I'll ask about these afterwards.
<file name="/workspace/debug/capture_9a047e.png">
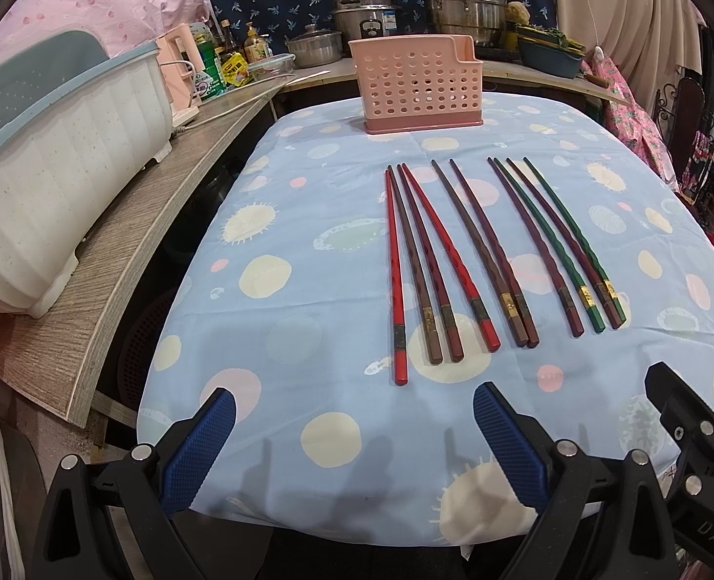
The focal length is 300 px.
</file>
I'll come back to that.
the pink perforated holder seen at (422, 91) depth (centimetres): 34
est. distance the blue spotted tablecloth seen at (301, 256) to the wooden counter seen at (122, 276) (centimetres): 16
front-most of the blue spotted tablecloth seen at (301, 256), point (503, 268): point (503, 268)
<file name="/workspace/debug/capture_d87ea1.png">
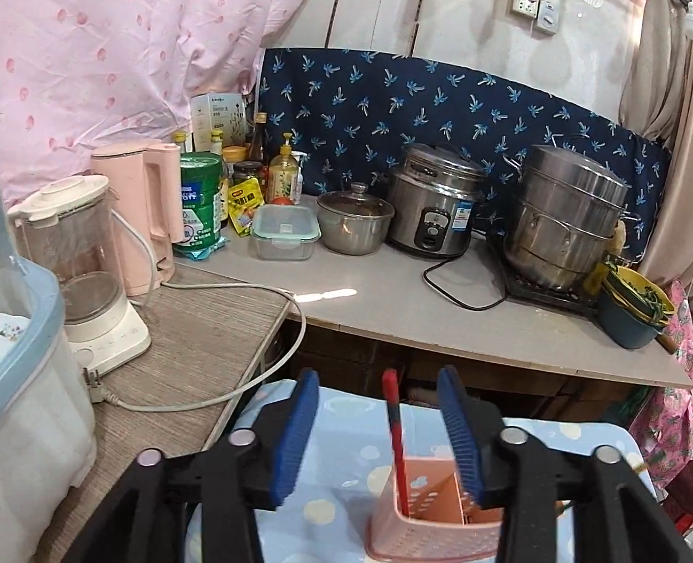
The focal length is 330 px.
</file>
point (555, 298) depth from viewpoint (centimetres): 67
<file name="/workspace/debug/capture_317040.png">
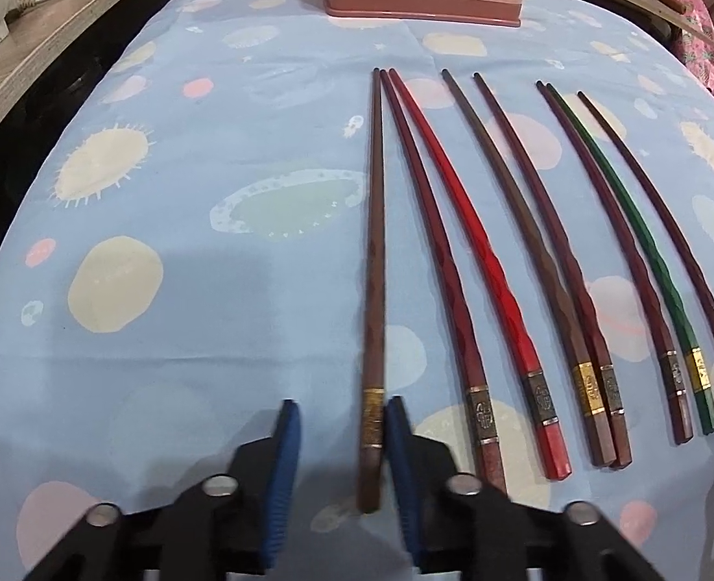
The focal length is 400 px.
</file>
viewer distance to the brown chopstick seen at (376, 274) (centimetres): 15
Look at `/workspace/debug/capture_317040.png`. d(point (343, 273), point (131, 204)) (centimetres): 11
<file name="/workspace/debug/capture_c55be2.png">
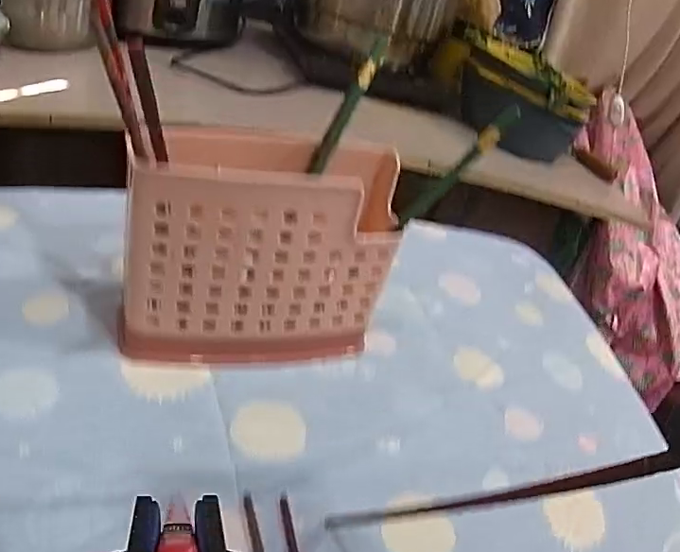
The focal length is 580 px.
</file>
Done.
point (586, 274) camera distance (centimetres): 107
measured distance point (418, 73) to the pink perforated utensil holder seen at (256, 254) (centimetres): 71
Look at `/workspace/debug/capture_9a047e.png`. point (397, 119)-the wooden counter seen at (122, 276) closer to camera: wooden counter seen at (122, 276)
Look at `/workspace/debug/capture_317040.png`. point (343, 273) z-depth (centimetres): 15
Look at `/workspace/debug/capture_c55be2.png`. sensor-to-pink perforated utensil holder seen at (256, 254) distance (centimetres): 35
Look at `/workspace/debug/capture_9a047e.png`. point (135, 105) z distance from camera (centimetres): 25
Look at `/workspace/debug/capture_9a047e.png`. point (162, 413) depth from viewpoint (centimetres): 18
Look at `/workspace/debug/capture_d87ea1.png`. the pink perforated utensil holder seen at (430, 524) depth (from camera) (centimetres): 19
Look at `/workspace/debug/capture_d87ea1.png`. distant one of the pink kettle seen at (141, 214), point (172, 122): point (172, 122)
